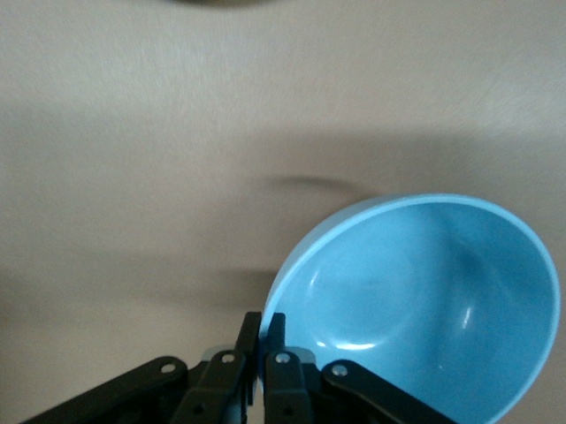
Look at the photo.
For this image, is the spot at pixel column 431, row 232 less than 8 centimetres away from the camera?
No
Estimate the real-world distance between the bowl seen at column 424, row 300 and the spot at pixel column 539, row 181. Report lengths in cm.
9.6
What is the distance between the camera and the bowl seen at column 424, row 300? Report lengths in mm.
193
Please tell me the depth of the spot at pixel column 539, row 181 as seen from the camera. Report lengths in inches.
7.7
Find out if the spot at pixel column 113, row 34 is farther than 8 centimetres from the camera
Yes
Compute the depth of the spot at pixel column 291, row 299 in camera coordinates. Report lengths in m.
0.181
